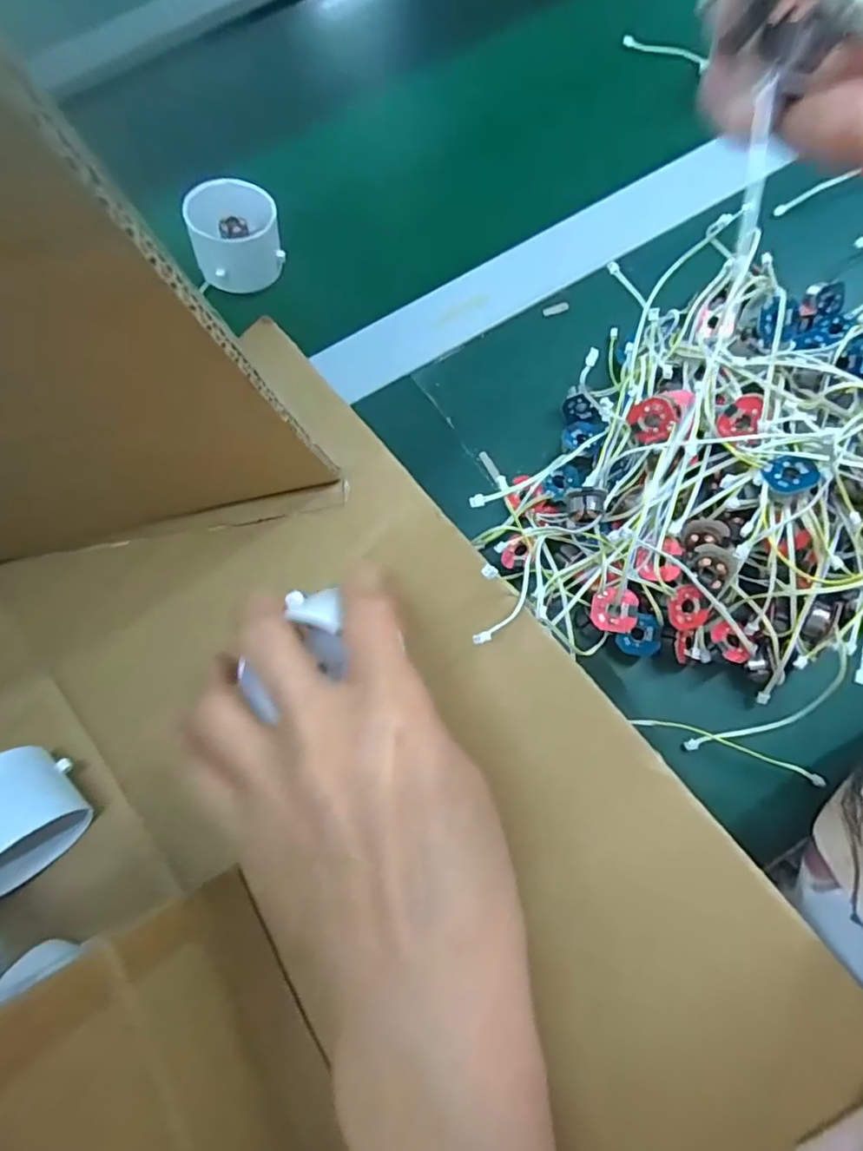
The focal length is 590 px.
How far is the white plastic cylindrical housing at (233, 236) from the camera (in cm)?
33.9
